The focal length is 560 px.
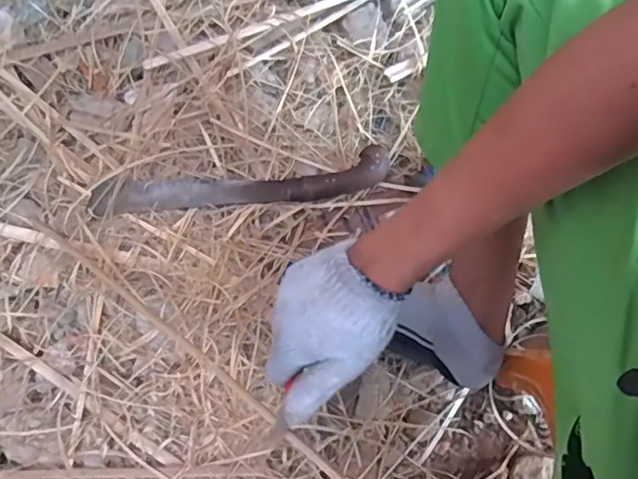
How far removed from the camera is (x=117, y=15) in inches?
34.30

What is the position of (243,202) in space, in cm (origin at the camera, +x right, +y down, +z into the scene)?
(-10.1, -5.0, 73.9)

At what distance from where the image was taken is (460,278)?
0.60 meters

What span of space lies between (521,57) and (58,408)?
25.85 inches

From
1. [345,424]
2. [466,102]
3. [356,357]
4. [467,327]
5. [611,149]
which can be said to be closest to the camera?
[611,149]

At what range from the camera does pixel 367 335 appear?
42.7 cm

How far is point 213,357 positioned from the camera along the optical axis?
0.70 meters

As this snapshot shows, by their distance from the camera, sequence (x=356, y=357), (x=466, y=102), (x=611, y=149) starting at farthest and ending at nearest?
(x=466, y=102) → (x=356, y=357) → (x=611, y=149)

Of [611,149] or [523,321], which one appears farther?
[523,321]

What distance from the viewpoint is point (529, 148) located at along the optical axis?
0.36 meters

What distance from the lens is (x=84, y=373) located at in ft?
2.32

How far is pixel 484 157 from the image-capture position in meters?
0.37

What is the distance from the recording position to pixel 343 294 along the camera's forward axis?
1.399 ft

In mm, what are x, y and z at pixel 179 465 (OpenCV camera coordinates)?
(-173, 280, 688)

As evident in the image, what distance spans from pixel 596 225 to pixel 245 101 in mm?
521

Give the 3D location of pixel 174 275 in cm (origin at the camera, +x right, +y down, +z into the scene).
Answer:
(-18.8, 4.7, 72.0)

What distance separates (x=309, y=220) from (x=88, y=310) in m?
0.31

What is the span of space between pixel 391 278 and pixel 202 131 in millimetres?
450

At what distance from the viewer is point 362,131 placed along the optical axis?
788 mm

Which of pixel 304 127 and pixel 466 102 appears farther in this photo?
pixel 304 127

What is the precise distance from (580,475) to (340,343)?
0.617 feet

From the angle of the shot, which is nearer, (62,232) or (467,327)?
(467,327)

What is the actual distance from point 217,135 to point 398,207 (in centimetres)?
26.9
